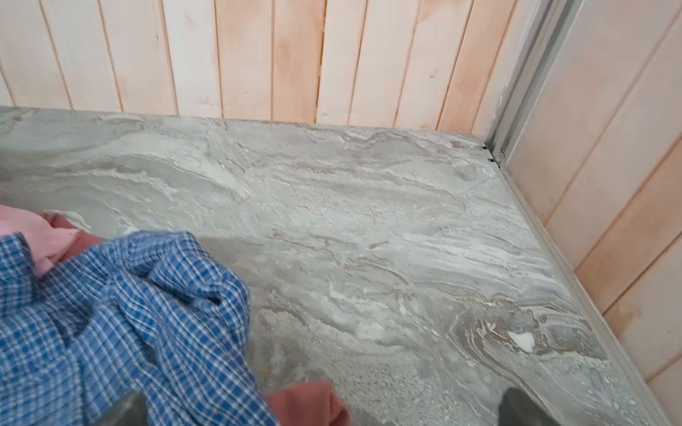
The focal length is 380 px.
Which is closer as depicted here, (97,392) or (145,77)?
(97,392)

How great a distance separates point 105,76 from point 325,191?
1.115 feet

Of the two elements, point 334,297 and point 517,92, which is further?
point 517,92

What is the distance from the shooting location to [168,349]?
19.8cm

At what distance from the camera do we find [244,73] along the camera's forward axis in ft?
1.675

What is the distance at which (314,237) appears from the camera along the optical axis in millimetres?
387

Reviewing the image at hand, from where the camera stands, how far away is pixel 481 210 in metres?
0.451

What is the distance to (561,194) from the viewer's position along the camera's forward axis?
497 millimetres

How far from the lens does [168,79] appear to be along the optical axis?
50.4 cm

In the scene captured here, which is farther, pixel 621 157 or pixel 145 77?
pixel 145 77

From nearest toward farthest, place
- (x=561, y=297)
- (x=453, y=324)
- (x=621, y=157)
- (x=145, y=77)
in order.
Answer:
1. (x=453, y=324)
2. (x=561, y=297)
3. (x=621, y=157)
4. (x=145, y=77)

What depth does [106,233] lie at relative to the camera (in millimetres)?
355

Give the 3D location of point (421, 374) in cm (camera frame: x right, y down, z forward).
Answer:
(6.0, 11.5, 30.2)

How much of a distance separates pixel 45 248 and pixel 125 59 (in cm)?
28.8

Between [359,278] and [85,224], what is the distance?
0.269 m

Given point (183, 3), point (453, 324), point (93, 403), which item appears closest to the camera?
point (93, 403)

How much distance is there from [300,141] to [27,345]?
35.4cm

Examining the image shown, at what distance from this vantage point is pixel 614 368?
33.1cm

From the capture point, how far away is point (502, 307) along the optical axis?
0.357m

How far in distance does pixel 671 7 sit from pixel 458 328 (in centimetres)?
34.2

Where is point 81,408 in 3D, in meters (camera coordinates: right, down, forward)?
(-0.128, 0.090, 0.186)

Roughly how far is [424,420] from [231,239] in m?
0.220

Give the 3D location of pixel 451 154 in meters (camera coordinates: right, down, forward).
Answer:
(0.150, -0.077, 0.529)
